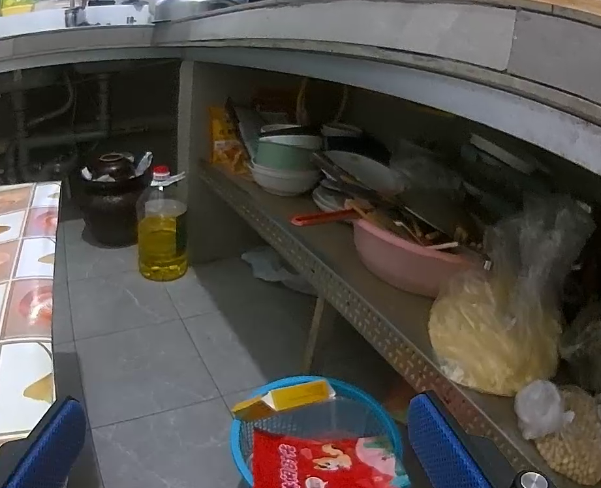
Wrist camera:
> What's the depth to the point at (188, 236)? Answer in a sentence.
That's 46.9 inches.
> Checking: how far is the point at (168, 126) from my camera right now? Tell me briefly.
Close to 59.7 inches.
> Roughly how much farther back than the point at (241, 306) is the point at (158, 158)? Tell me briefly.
Approximately 10.8 inches.
